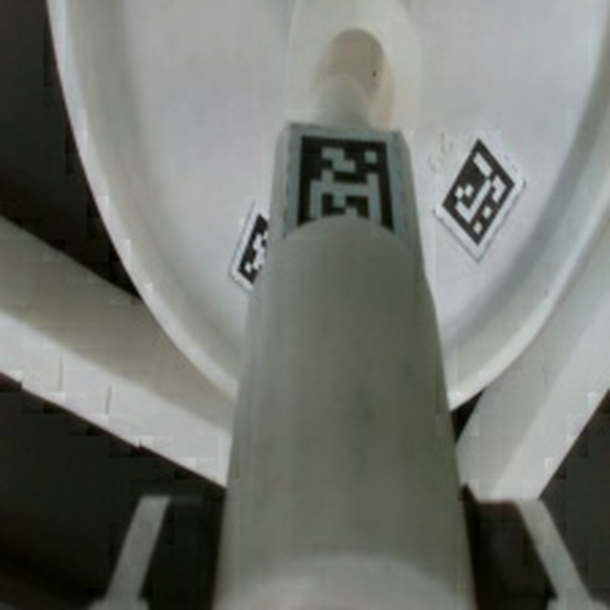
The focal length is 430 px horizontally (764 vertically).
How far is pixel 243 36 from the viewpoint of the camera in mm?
153

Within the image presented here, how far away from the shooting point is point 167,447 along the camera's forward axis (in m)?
0.194

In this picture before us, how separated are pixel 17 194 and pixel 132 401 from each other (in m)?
0.070

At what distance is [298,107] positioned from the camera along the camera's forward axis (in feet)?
0.488

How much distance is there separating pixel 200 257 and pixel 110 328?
0.144 ft

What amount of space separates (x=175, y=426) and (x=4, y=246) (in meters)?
0.084

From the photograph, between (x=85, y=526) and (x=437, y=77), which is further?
(x=85, y=526)

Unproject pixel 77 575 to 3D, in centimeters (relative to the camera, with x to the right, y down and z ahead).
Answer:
(-15.2, 10.2, 28.4)

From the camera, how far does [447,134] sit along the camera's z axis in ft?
0.541

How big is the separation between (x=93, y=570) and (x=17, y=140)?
0.172m

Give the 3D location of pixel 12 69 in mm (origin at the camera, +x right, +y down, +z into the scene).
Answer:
(-115, -50, 167)

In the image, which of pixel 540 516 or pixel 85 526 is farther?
pixel 85 526

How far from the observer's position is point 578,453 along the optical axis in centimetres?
22.7

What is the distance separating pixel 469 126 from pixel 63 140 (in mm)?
161

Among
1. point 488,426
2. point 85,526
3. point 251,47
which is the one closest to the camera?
point 251,47

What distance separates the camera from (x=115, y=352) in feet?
0.610

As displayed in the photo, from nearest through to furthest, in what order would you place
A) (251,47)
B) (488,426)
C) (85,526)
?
(251,47), (488,426), (85,526)

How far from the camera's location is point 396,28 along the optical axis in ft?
0.467

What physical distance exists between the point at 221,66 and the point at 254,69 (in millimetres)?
12

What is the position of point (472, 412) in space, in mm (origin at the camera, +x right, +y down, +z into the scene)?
(83, 32, 218)

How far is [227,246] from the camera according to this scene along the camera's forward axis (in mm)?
183

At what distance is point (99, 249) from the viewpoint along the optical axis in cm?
19.4

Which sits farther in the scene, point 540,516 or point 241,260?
point 241,260
